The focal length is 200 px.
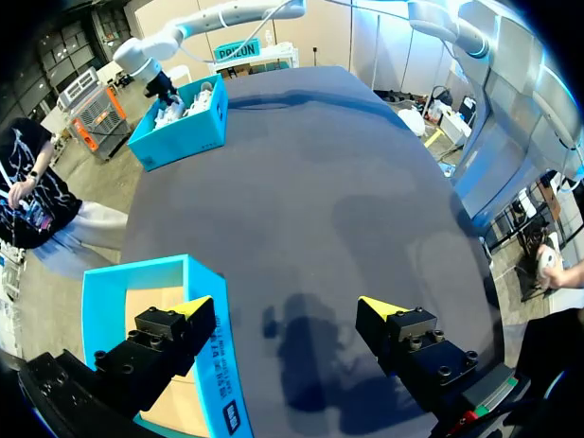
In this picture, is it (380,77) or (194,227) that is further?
(380,77)

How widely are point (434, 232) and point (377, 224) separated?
0.156 m

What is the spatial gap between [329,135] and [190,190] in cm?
42.9

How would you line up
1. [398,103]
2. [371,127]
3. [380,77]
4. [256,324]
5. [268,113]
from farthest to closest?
[398,103]
[380,77]
[268,113]
[371,127]
[256,324]

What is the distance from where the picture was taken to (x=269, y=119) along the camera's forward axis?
62.2 cm

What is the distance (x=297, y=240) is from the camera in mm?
400

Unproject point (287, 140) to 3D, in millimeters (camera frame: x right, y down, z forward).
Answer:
(-13, -230, 555)

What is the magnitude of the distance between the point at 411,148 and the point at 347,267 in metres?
0.441

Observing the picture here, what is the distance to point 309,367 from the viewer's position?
10.94 inches

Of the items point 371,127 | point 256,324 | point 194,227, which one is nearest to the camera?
point 256,324

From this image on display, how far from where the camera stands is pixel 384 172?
0.475m

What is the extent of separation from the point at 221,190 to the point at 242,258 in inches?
7.59

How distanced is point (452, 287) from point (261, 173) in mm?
539

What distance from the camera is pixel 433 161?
0.495 m

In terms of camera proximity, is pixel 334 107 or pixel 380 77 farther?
pixel 380 77

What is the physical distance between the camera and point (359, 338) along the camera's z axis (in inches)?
11.71

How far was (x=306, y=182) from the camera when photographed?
47.2cm

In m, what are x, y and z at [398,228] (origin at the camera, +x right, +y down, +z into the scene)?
(0.236, 0.020, 0.397)

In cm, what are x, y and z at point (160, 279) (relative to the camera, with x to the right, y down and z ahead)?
(-24.5, 11.2, 30.2)

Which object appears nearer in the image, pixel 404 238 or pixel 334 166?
pixel 404 238

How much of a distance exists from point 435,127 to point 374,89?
924 millimetres

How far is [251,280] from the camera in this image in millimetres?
365

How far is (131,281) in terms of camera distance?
29.7cm
